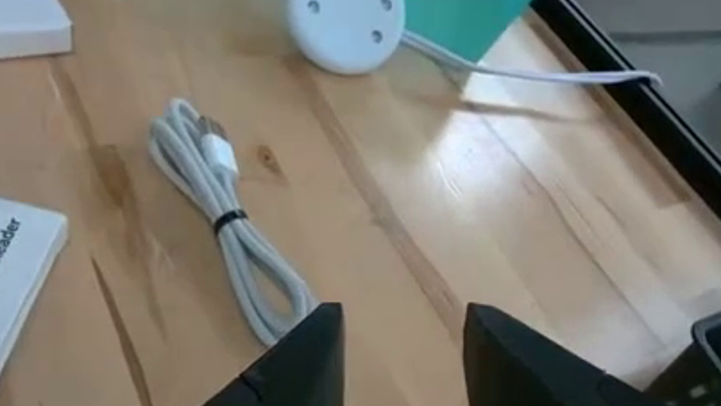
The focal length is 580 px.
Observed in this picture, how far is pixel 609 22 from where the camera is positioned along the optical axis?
2700 millimetres

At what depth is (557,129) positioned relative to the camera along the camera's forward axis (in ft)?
1.211

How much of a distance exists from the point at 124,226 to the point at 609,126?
31.7 centimetres

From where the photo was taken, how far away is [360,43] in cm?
31.8

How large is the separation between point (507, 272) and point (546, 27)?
25.2cm

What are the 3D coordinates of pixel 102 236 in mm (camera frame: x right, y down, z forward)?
(-94, 13, 213)

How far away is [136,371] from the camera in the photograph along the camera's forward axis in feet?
0.613

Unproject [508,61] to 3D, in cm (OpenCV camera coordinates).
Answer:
(10.0, -9.5, 39.9)

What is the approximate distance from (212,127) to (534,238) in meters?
0.166

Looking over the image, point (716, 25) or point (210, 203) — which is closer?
point (210, 203)

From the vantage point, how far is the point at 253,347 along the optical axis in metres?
0.207

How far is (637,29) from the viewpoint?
2747mm

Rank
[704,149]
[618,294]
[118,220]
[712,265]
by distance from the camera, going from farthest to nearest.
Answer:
[704,149] > [712,265] > [618,294] > [118,220]

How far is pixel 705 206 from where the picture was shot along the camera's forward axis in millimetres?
377

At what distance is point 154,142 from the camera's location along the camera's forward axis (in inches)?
9.43

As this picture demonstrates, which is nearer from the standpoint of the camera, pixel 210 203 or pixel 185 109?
pixel 210 203

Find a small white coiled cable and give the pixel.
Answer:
(229,211)

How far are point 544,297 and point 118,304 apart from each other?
186mm
